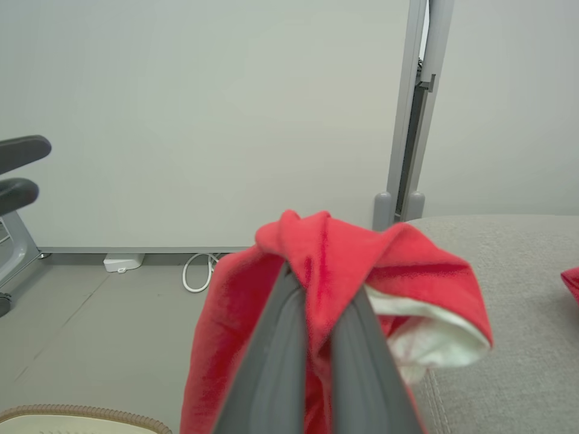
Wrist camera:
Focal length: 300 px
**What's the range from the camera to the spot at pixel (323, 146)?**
634 millimetres from the camera.

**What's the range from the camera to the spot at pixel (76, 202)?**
767 millimetres from the camera.

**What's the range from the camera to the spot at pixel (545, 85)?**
512 millimetres from the camera.

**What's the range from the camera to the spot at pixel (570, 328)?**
205 millimetres from the camera.

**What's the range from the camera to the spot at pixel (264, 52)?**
550 millimetres from the camera.

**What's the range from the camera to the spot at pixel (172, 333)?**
677 millimetres from the camera.

